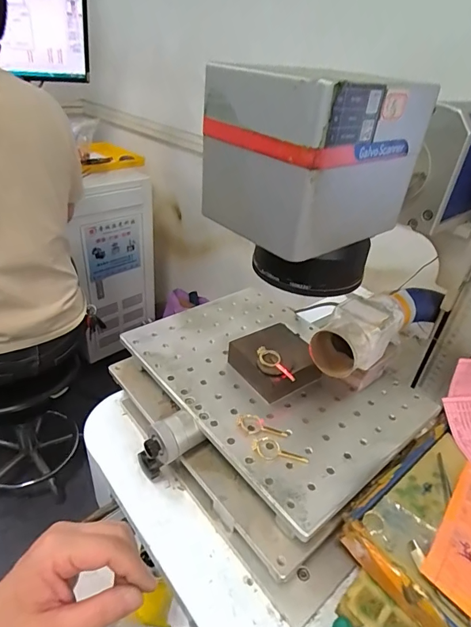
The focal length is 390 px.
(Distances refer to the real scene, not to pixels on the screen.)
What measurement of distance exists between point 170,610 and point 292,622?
0.130 meters

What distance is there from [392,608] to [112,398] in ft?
1.197

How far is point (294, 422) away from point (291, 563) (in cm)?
11.6

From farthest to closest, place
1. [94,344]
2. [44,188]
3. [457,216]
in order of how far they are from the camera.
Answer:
1. [94,344]
2. [44,188]
3. [457,216]

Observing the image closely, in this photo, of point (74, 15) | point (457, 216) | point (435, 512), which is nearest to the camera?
point (435, 512)

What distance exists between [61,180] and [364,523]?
898 mm

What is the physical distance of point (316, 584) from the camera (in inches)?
13.53

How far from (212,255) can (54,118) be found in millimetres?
945

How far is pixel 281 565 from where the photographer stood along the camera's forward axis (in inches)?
12.32

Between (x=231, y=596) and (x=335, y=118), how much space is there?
1.210 feet

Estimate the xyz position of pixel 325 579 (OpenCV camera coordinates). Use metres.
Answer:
(0.079, 0.234, 0.347)

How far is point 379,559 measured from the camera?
30.8 cm

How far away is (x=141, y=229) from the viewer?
1.389m

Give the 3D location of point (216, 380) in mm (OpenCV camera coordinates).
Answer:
(-21, 72, 421)

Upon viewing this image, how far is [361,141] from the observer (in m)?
0.218

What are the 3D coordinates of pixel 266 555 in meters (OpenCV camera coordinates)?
(0.025, 0.195, 0.316)

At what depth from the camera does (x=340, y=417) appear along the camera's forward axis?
1.287 ft

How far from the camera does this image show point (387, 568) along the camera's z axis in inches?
11.96

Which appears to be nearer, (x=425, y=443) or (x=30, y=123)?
(x=425, y=443)

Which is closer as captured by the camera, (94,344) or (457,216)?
(457,216)

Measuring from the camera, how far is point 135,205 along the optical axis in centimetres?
131.7

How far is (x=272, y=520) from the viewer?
1.120 ft
